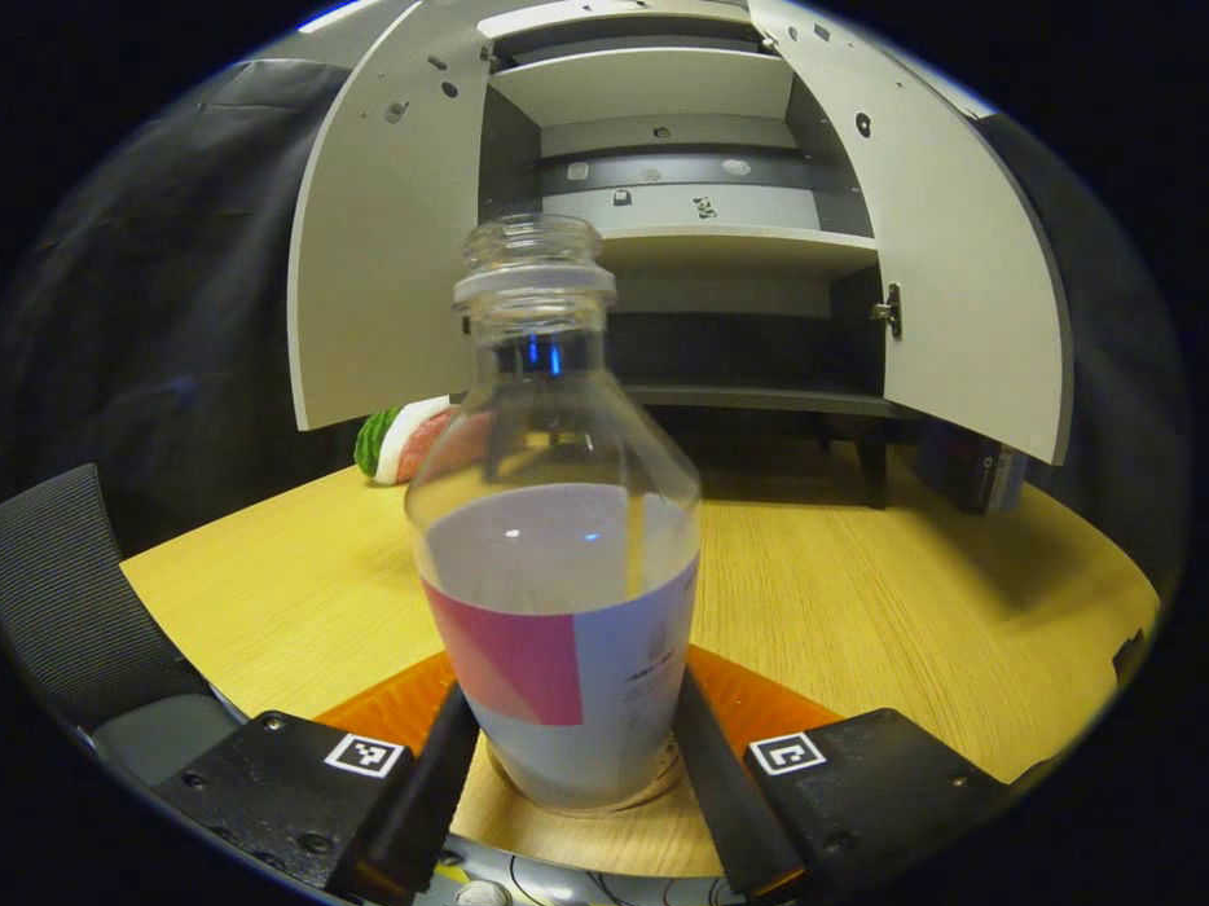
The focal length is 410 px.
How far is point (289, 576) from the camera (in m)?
0.30
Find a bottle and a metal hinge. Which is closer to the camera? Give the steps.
Bottle: at (554, 489), depth ~ 7.3 cm
Metal hinge: at (888, 312), depth ~ 28.7 cm
Compare the depths: 7.3 < 28.7
Closer: bottle
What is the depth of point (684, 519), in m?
0.08
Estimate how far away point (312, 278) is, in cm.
22.5
